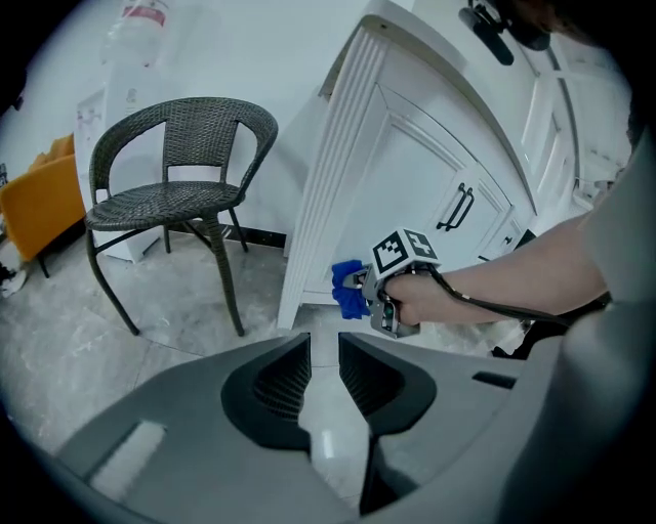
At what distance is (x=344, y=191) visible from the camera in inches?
9.98

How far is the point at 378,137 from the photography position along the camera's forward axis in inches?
7.97

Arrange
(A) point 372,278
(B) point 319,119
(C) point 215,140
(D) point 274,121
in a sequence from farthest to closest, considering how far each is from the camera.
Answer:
(B) point 319,119, (C) point 215,140, (D) point 274,121, (A) point 372,278

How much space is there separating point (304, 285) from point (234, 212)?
45.6 cm

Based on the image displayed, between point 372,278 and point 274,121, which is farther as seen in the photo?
point 274,121

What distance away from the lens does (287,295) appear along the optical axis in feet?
1.282

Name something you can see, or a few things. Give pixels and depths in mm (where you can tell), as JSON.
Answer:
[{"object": "dark wicker chair", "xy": [174, 164]}, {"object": "orange seat", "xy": [36, 205]}, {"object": "cloth", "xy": [349, 293], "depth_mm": 351}]

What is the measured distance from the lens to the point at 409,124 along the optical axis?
19.1cm

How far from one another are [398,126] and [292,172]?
1.782 feet

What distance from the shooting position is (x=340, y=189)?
0.822 feet

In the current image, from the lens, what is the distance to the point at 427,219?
31.9 cm

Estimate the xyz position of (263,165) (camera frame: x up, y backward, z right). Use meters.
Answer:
(0.411, -0.589, -0.285)

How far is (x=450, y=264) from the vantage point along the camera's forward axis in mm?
442

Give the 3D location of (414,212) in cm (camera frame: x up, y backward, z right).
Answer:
(10.1, -30.3, 18.6)

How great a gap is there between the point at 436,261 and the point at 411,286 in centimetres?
5.4

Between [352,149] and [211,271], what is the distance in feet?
2.286

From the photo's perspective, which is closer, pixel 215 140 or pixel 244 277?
pixel 215 140

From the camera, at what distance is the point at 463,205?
29.7cm
